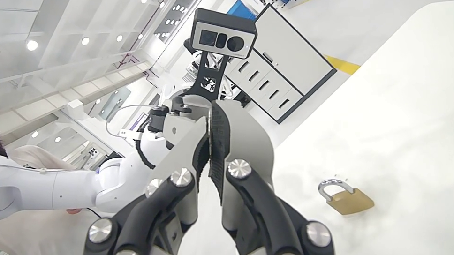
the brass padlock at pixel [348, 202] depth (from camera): 0.269 m
